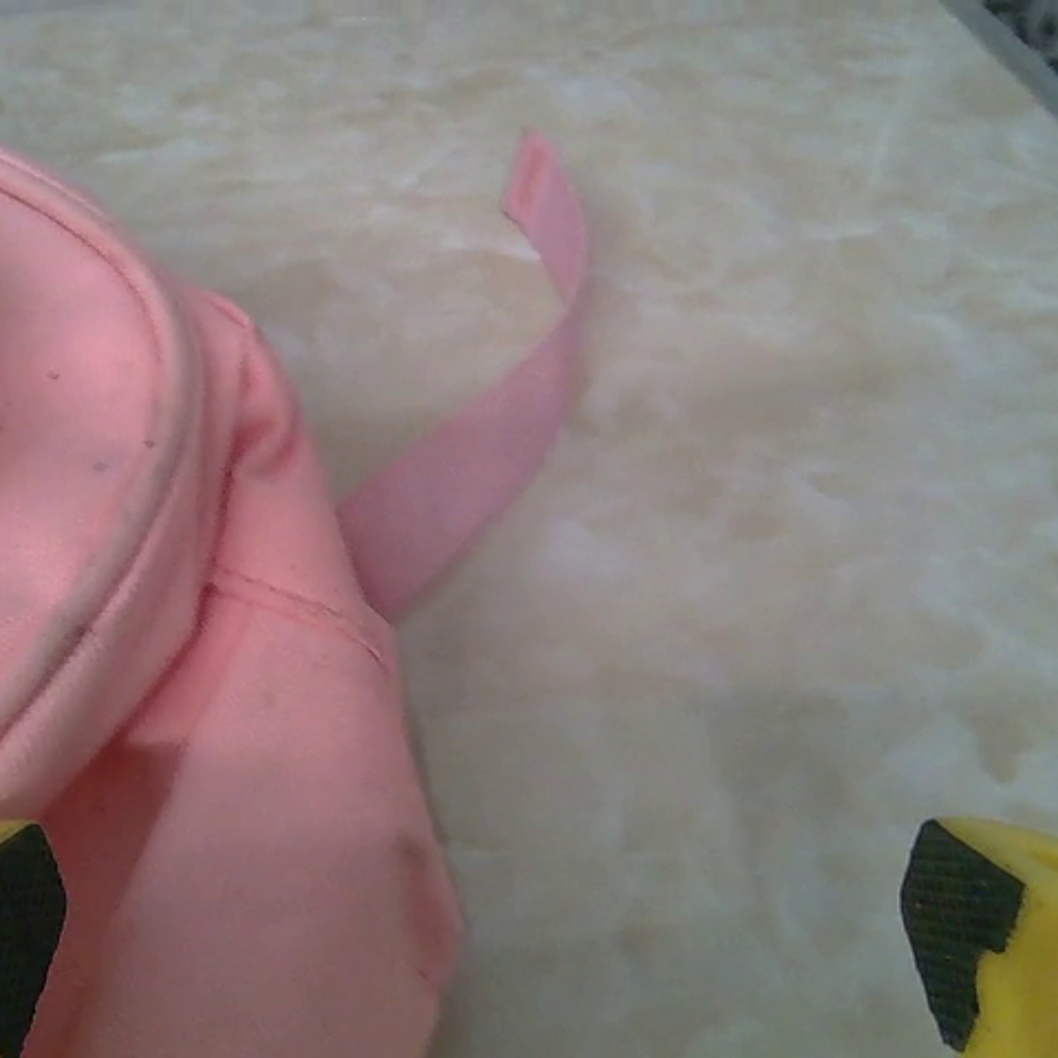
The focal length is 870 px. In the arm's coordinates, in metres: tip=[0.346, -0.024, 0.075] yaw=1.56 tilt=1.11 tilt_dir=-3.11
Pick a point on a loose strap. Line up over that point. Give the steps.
Loose strap: at (481, 430)
Going straight down, the gripper lands at: (516, 986)
Gap right in the picture ≈ -0.004 m
Gap up in the picture ≈ 0.126 m
Picture right, in the arm's axes = (cos(yaw), sin(yaw)) = (cos(1.56), sin(1.56)) = (0.011, 1.000)
Picture up, in the arm's axes = (-sin(yaw), cos(yaw)) = (-1.000, 0.011)
Move = gap right × picture right + gap up × picture up = -0.004 × (0.011, 1.000) + 0.126 × (-1.000, 0.011) = (-0.126, -0.003) m
New position = tip + move = (0.346, -0.024) + (-0.126, -0.003) = (0.220, -0.027) m
Length of the move = √((-0.126)² + (-0.003)²) = 0.126 m
Lined up to begin with (within 0.02 m)? 0.126 ≥ 0.02, so no
